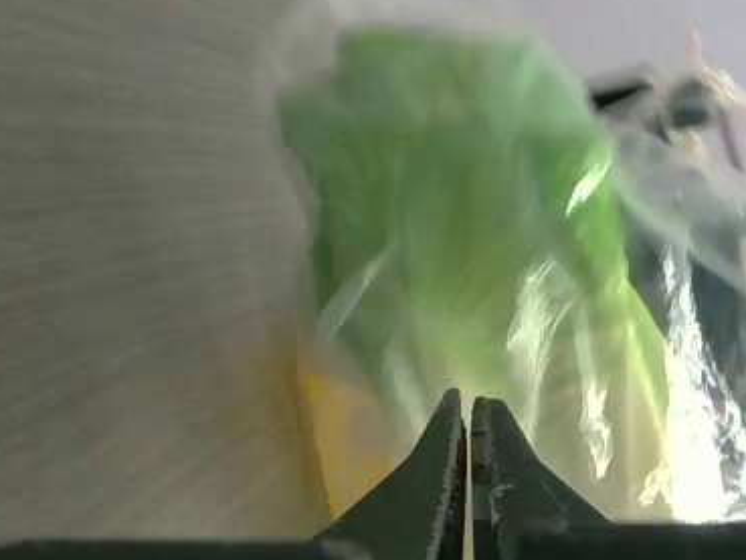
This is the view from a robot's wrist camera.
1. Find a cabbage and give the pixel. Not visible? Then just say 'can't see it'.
x=451, y=189
